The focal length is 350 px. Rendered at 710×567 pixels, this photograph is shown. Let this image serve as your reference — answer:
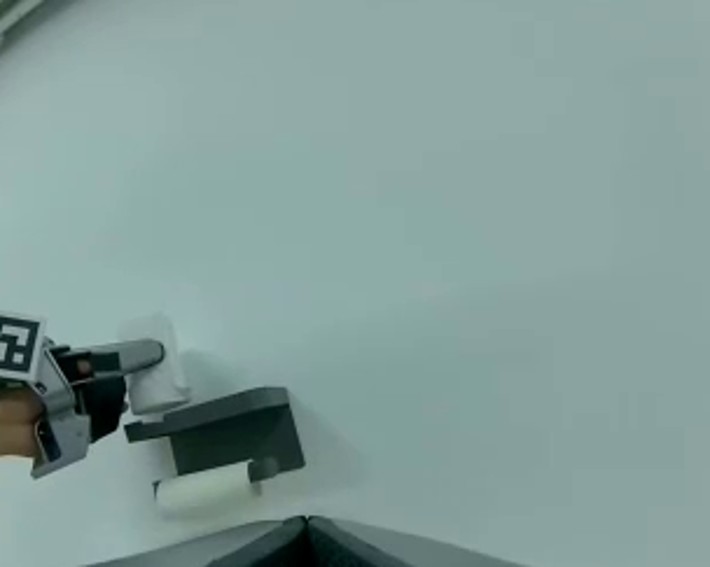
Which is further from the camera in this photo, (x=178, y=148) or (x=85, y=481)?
(x=178, y=148)

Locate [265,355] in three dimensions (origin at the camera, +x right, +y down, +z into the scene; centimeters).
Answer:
(-10.9, 8.7, 41.1)

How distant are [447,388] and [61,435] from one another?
0.40 meters

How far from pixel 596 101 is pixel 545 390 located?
19.00 inches

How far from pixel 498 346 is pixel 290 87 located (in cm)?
50.4

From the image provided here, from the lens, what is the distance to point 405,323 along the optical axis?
1.359ft

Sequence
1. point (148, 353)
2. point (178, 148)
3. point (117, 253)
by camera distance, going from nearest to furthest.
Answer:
point (148, 353), point (117, 253), point (178, 148)

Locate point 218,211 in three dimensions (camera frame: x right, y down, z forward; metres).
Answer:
(-0.193, -0.109, 0.487)

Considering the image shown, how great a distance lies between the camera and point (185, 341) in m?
0.42

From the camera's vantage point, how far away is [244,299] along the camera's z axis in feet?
1.44

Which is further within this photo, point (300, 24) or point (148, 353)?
point (300, 24)

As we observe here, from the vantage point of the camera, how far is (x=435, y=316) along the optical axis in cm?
41.5

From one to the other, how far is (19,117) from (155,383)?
0.91 m

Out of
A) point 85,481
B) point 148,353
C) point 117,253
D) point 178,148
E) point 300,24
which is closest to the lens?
point 148,353

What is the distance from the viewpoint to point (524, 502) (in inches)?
13.18

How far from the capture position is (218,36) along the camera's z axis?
635 mm

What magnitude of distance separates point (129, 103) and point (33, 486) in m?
0.72

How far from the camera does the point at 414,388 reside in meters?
0.39

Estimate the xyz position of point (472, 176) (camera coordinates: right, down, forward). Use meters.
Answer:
(0.159, -0.147, 0.477)

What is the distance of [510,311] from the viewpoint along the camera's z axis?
0.41m

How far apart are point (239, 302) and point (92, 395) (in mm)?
209

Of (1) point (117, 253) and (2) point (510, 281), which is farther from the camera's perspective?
(1) point (117, 253)

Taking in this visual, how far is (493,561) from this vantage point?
1.028ft
